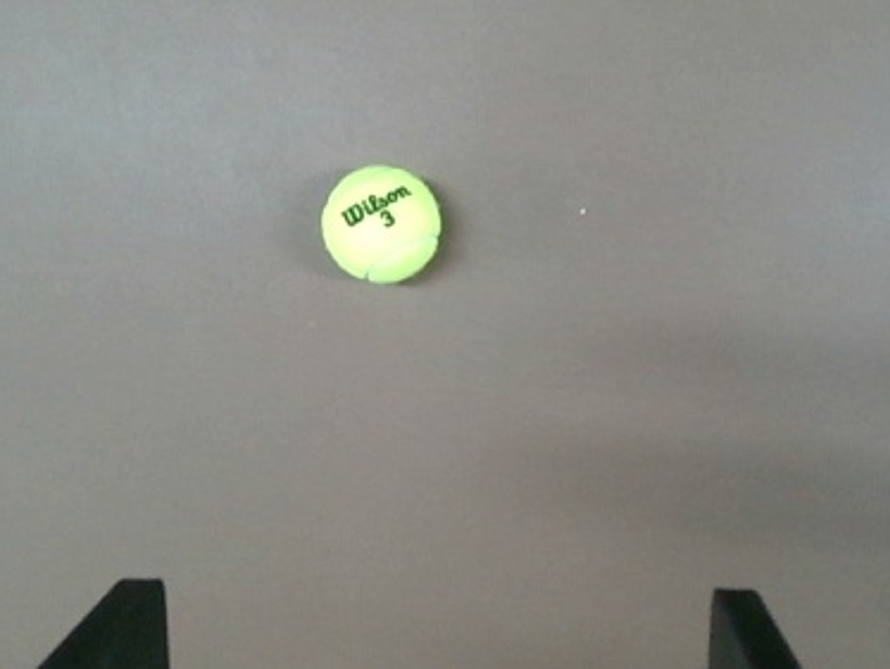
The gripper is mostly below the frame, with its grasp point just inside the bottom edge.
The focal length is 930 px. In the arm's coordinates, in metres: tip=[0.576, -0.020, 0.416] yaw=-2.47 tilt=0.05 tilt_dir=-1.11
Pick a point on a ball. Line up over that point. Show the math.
Ball: pixel (381, 220)
Going straight down, the gripper lands at: (475, 365)
Error right in the picture ≈ -0.050 m
Error up in the picture ≈ 0.090 m
Picture right, in the arm's axes = (cos(yaw), sin(yaw)) = (cos(-2.47), sin(-2.47)) = (-0.783, -0.622)
Picture up, in the arm's axes = (-sin(yaw), cos(yaw)) = (0.622, -0.783)
Move = error right × picture right + error up × picture up = -0.050 × (-0.783, -0.622) + 0.090 × (0.622, -0.783) = (0.095, -0.039) m
New position = tip + move = (0.576, -0.020) + (0.095, -0.039) = (0.671, -0.059) m
Distance to move = √(0.095² + (-0.039)²) = 0.103 m
Lined up before the move (within 0.02 m)? 0.103 ≥ 0.02, so no
